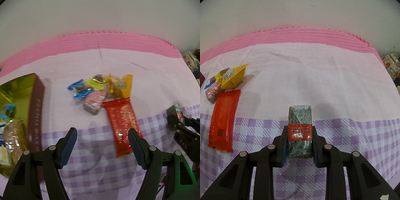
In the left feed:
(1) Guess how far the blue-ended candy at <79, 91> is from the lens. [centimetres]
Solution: It's 18.6 centimetres away.
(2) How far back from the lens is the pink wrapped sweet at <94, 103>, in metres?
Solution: The pink wrapped sweet at <94, 103> sits about 0.173 metres away.
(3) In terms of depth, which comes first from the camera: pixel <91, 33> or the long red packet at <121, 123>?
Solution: The long red packet at <121, 123> is nearer.
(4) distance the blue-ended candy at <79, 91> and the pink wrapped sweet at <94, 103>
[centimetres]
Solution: About 4.1 centimetres, straight-line.
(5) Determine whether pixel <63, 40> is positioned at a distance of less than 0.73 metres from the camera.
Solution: Yep
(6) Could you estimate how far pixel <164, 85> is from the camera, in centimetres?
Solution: Close to 23.4 centimetres.
